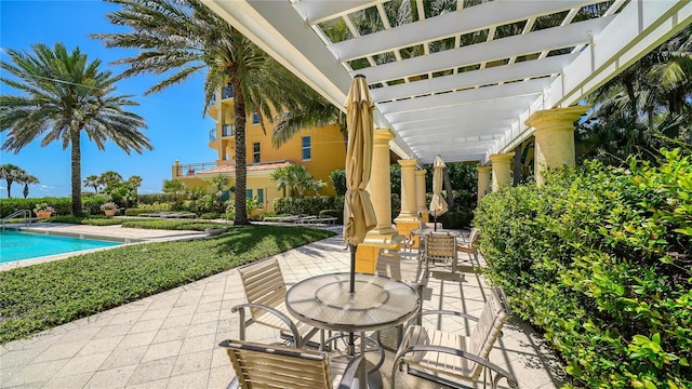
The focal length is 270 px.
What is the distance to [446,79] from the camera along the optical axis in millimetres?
4793

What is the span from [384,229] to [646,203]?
4.88m

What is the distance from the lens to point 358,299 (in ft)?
8.77

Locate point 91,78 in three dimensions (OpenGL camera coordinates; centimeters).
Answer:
(-1798, 821, -1912)

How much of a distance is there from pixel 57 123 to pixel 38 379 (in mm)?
24090

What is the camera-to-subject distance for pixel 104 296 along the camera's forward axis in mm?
4691

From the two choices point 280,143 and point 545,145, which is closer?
point 545,145

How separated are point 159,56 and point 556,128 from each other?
47.6 ft

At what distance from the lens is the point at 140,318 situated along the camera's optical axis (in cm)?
412

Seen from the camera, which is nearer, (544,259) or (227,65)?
(544,259)

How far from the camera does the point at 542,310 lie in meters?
2.71

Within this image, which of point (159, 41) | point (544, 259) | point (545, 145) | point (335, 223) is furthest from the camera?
point (335, 223)

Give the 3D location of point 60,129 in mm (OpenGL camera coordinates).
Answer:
(-20165, 4612, -19094)

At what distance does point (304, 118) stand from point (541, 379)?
15.4 meters

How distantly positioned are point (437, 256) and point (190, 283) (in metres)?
5.40

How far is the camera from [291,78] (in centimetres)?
1241

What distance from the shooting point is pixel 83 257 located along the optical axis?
24.7 ft

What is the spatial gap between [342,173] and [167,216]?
47.1ft

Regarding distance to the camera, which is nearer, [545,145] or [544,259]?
[544,259]

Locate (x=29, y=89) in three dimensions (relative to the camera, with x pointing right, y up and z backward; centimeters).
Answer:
(-1976, 659, -1692)

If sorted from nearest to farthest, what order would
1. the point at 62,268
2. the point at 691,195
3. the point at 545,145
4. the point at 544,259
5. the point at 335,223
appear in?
the point at 691,195, the point at 544,259, the point at 545,145, the point at 62,268, the point at 335,223

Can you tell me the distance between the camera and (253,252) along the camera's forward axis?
328 inches

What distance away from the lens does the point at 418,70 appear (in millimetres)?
4145
